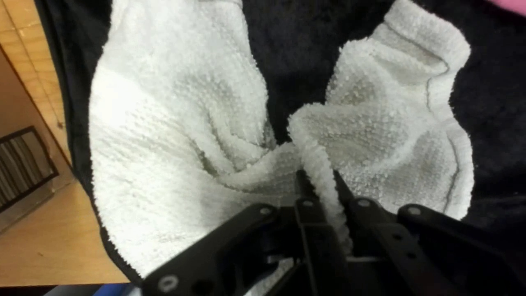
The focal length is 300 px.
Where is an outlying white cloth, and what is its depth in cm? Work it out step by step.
Location: (190, 161)
Endpoints: (90, 139), (462, 128)
Span in pixels = √((462 - 90)² + (139 - 128)²) = 372 px
True span ≈ 18.9 cm
Distance = focal length × true span / span in pixels = 300 × 18.9 / 372 = 15.2 cm
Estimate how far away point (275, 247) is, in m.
0.121
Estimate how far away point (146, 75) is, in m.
0.150
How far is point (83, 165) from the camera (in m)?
0.217
